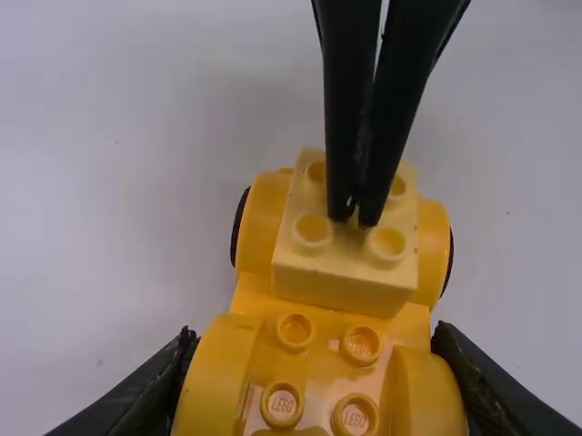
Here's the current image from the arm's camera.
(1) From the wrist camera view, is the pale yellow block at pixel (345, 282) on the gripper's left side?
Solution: No.
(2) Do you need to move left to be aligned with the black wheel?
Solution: Yes.
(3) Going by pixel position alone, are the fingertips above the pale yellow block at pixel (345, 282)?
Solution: No.
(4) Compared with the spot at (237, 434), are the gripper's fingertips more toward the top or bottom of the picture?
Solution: Top.
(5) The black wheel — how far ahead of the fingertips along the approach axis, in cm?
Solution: About 1.9 cm.
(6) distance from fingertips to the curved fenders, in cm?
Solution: About 3.1 cm.
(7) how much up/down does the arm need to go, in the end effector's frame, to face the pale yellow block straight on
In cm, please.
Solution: 2.4 cm up.
